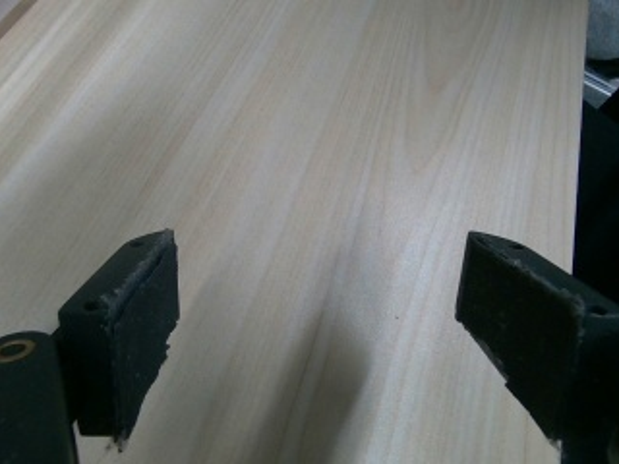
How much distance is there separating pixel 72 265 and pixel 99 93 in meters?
0.061

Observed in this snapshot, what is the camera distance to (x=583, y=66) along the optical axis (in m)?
0.211

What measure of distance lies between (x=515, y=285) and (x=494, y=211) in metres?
0.089

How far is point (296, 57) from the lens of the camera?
0.546 feet

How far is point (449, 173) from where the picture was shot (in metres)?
0.166

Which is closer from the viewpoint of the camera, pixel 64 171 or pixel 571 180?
pixel 64 171

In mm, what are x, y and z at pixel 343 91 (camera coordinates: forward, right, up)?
(166, 13, 55)

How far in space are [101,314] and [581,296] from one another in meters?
0.077

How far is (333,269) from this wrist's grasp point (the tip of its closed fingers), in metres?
0.026

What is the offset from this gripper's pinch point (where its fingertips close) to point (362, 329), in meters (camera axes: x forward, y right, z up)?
(0.020, 0.014, -0.024)

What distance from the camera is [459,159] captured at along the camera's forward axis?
0.169 meters

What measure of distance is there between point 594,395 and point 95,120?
147mm

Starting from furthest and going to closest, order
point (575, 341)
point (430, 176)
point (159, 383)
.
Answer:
point (430, 176) > point (159, 383) > point (575, 341)

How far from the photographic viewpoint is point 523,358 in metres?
0.080

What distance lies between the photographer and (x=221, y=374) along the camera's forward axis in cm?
11.7

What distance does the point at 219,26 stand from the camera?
0.161 metres

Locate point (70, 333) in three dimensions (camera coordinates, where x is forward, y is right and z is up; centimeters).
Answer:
(6.2, -3.7, -1.6)

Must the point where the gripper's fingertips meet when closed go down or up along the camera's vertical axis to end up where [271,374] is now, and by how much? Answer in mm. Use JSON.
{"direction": "down", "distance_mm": 35}

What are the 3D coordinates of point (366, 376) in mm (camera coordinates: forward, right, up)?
(128, 17, -44)

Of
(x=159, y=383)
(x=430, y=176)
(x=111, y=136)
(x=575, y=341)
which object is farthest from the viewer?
(x=430, y=176)

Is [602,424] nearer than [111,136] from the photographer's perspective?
Yes

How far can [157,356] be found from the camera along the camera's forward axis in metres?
0.081

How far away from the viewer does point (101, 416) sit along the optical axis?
0.213ft

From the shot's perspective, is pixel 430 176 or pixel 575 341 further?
pixel 430 176

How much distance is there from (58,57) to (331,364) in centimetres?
13.7

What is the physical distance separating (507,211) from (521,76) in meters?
0.073

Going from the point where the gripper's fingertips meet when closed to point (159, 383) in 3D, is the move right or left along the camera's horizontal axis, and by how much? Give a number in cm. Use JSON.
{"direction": "left", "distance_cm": 4.4}
